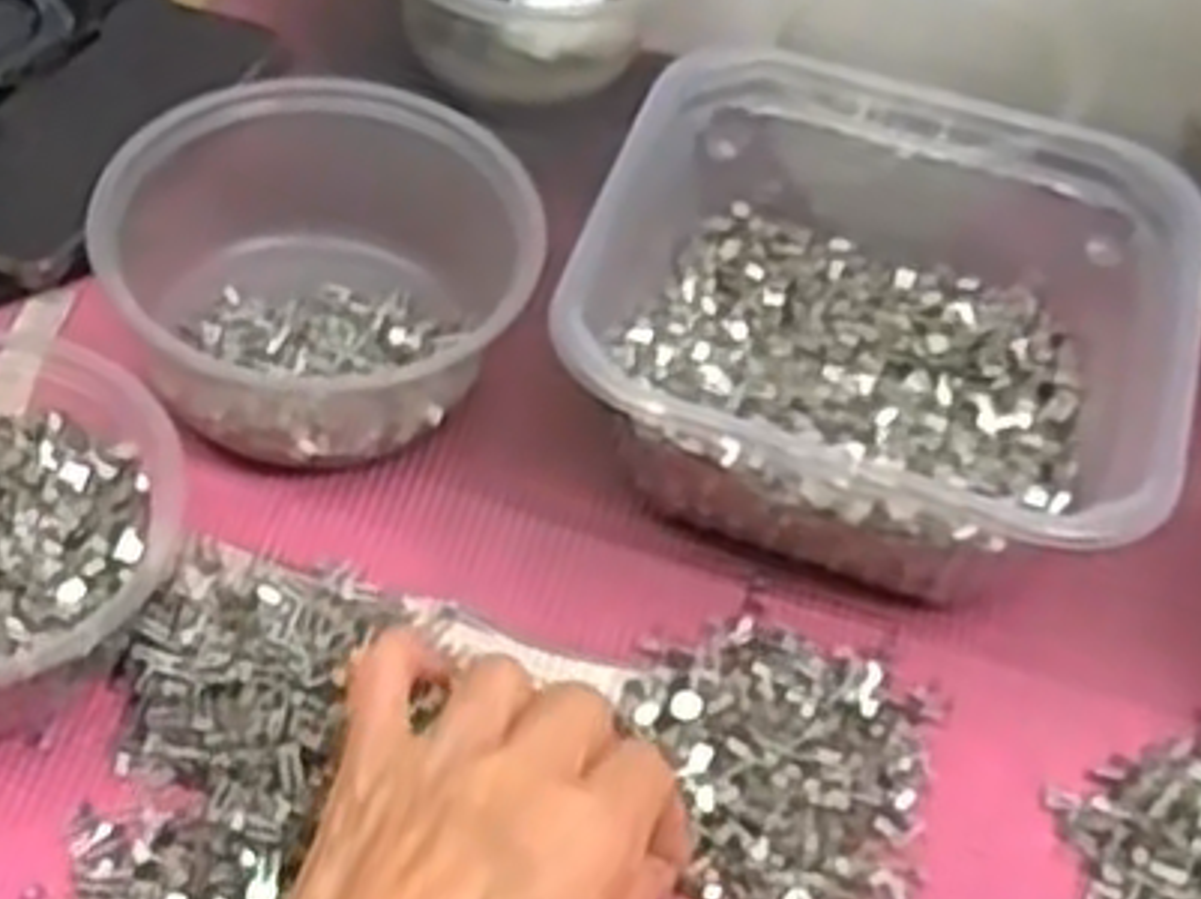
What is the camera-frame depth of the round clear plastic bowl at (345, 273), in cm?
57.2
